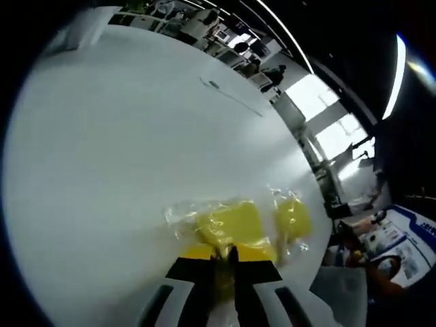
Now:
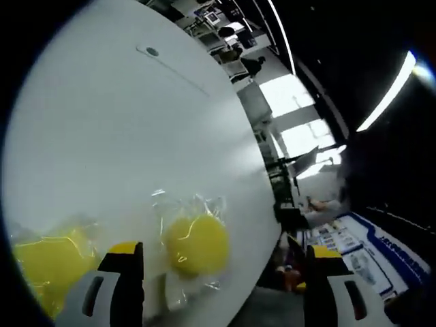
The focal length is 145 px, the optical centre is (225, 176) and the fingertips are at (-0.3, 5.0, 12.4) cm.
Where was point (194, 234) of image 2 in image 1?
[295, 209]
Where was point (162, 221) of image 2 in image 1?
[275, 202]
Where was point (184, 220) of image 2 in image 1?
[287, 201]
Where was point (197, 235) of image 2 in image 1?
[296, 210]
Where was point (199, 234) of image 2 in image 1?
[297, 209]
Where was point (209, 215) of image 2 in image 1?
[297, 200]
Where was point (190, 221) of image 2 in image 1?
[290, 201]
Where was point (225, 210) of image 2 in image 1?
[302, 199]
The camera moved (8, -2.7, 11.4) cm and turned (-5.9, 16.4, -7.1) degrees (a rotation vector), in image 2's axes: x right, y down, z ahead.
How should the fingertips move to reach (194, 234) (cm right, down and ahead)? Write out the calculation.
In image 1: (295, 209)
Lens distortion: too large to triangulate
Depth by eye ≈ 14.4 cm
Right of the camera ≈ -3.3 cm
Down from the camera ≈ 6.2 cm
Offset = (right, down, depth) - fingertips = (-3.3, 6.2, 14.4) - (-0.3, 5.0, 12.4) = (-3.0, 1.2, 2.0) cm
Would the fingertips close on that exact spot? no
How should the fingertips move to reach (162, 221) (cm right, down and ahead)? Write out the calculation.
In image 1: (275, 202)
Lens distortion: too large to triangulate
Depth by eye ≈ 15.5 cm
Right of the camera ≈ -7.5 cm
Down from the camera ≈ 5.4 cm
Offset = (right, down, depth) - fingertips = (-7.5, 5.4, 15.5) - (-0.3, 5.0, 12.4) = (-7.2, 0.4, 3.1) cm
Would the fingertips close on that exact spot? no
